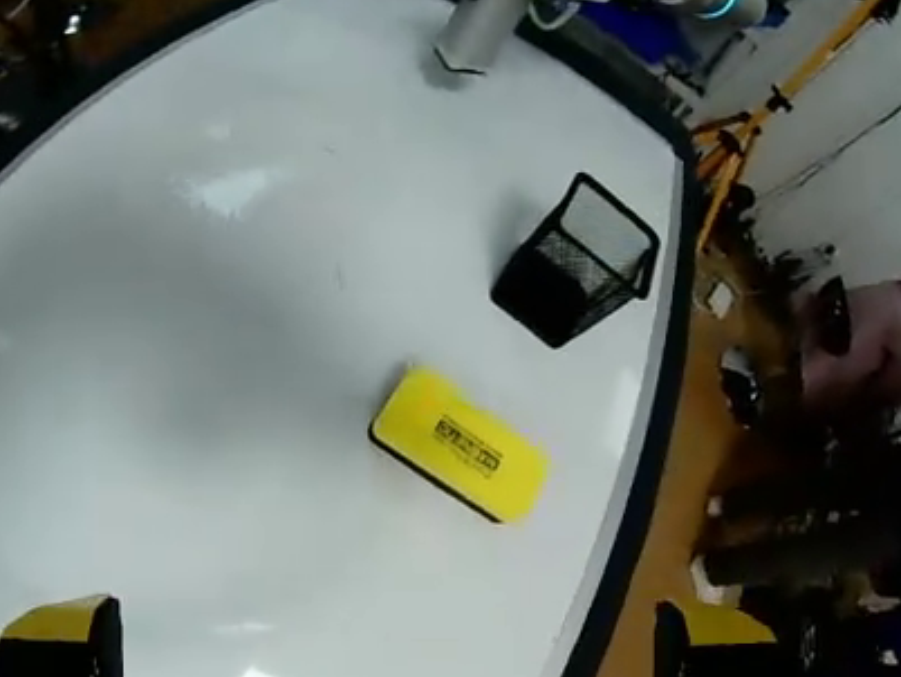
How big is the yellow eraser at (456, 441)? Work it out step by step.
True span ≈ 10.9 cm
Edge pixels: (391, 398), (537, 495)
Span in pixels = √((537 − 391)² + (495 − 398)²) = 175 px
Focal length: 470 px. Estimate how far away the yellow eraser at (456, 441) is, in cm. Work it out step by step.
Distance = focal length × true span ÷ span in pixels = 470 × 10.9 ÷ 175 = 29.3 cm
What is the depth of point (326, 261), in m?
0.319
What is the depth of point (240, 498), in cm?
25.9
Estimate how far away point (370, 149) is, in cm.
36.4
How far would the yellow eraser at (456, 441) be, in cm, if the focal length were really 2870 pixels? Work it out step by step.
Distance = focal length × true span ÷ span in pixels = 2870 × 10.9 ÷ 175 = 178.8 cm
